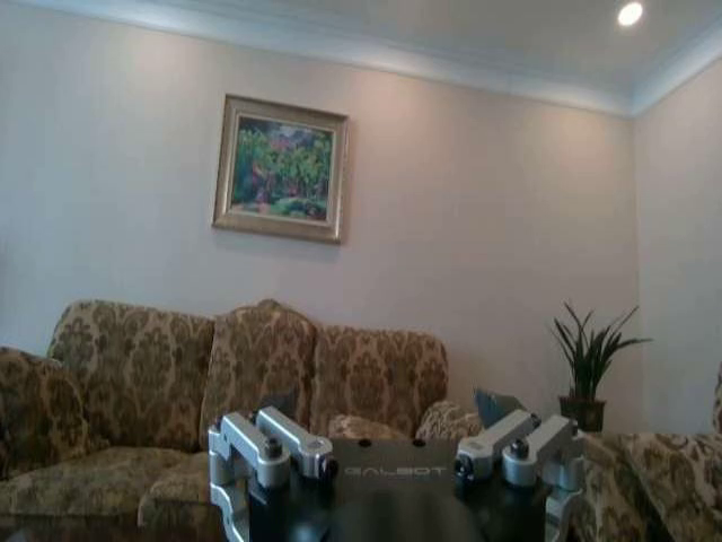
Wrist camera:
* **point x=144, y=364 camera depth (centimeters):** 180
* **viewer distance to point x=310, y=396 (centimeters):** 191
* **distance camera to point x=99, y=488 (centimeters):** 123
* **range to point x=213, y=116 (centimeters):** 232
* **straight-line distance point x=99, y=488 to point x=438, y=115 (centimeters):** 238
